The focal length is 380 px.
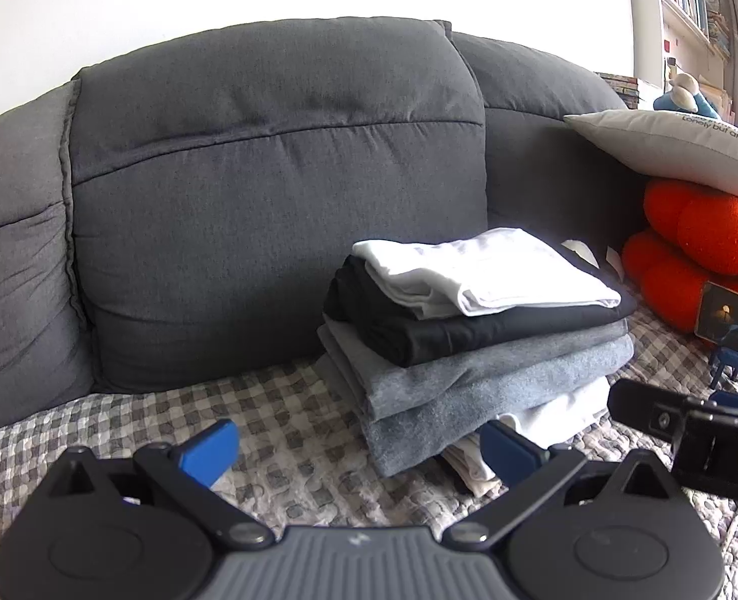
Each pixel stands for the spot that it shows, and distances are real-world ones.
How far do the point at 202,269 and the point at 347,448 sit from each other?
0.237 meters

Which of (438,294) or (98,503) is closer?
(98,503)

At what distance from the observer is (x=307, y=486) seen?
0.291m

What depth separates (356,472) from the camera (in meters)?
0.304

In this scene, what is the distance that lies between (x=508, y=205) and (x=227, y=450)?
541 mm

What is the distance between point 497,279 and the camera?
248mm

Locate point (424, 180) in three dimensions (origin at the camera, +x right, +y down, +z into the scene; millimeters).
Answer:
(68, -147, 442)

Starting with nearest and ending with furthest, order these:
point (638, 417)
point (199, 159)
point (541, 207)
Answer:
1. point (638, 417)
2. point (199, 159)
3. point (541, 207)

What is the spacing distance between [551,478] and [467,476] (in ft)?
0.749

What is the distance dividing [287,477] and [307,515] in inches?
1.70

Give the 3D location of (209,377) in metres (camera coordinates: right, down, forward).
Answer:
(-0.181, 0.086, 0.394)

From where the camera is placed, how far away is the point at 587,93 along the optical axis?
585 mm

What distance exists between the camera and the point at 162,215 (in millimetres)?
367

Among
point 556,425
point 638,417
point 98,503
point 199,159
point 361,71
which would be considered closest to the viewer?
point 98,503

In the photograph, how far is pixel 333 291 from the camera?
0.309 m

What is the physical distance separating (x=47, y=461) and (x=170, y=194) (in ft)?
1.101

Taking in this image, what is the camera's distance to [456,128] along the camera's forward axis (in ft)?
1.530

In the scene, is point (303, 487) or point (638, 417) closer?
point (638, 417)

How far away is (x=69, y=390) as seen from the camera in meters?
0.364

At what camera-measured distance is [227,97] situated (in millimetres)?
384

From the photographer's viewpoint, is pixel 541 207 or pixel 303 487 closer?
pixel 303 487

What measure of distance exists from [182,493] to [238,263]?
34.0 centimetres

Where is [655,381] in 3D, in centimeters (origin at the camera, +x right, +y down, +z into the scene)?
(36.3, 9.2, 36.4)
